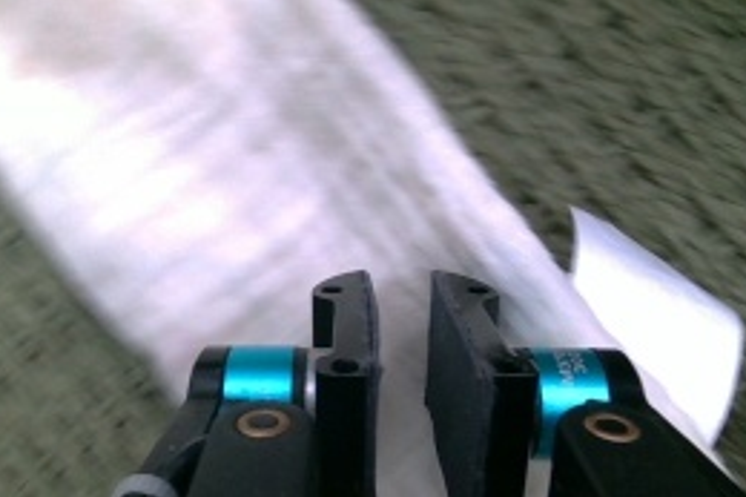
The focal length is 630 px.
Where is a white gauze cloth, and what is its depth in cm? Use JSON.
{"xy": [202, 124], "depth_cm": 13.1}
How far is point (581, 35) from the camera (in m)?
0.122
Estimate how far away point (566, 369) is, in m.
0.080
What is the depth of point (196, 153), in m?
0.132
